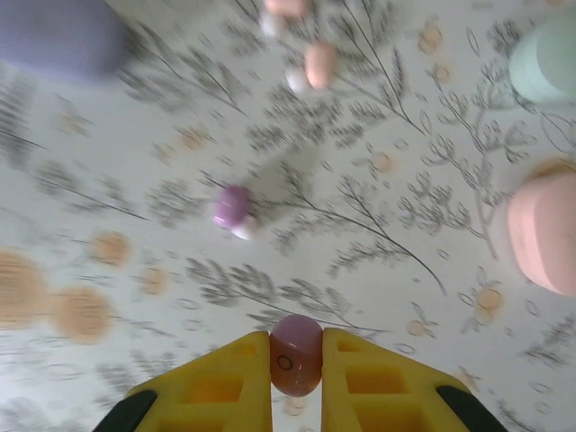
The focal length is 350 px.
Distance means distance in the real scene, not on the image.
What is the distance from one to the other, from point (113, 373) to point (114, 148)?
0.117 metres

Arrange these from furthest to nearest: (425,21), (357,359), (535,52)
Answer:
(425,21), (535,52), (357,359)

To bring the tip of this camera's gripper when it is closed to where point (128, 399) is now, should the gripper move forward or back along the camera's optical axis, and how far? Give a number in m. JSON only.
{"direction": "back", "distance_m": 0.032}

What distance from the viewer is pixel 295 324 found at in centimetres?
8.9

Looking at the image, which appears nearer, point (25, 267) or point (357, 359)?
point (357, 359)

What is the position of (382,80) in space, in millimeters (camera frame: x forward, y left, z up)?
(178, -47, 69)

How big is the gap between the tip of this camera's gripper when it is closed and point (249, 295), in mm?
92

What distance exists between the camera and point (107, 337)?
0.181 meters

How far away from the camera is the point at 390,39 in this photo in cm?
17.7

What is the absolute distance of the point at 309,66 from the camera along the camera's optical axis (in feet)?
0.542

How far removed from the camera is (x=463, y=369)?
0.189m

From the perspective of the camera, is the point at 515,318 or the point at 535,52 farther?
the point at 515,318

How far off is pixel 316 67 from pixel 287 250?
90 millimetres

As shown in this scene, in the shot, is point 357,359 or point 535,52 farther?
point 535,52

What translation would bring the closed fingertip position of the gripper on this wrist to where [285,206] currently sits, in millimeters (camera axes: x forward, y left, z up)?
(87, 4, 40)

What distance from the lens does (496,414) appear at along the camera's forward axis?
191mm

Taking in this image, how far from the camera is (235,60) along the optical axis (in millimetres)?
175

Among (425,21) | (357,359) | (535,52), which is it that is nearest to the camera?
(357,359)

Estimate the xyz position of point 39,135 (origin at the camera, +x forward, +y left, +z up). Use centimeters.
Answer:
(17.4, 12.6, 4.0)

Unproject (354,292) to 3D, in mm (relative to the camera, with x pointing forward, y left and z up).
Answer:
(184, -33, -40)

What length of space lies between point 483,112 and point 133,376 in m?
0.229

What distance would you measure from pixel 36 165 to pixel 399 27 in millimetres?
196

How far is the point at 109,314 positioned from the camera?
0.180 meters

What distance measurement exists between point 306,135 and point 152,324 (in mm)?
126

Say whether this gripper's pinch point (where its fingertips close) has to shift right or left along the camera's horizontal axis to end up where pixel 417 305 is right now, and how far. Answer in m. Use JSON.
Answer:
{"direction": "right", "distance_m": 0.066}

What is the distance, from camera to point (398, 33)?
0.582 ft

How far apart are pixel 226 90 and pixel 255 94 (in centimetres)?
1.5
